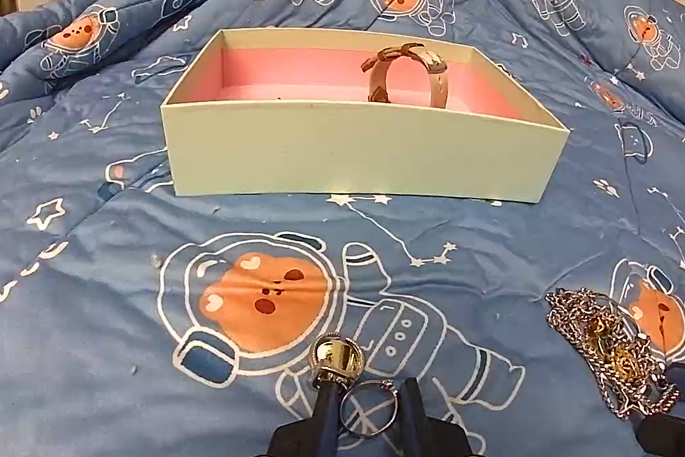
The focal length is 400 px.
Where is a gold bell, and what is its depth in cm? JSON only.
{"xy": [336, 360], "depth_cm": 12.8}
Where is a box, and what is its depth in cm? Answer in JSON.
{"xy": [359, 160], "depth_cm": 18.1}
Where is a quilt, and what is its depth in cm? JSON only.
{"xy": [44, 370], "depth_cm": 10.0}
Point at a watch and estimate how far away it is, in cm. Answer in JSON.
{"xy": [408, 70], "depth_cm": 28.7}
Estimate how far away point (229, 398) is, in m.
0.113
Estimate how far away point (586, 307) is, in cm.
16.8
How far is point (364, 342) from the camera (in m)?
0.135
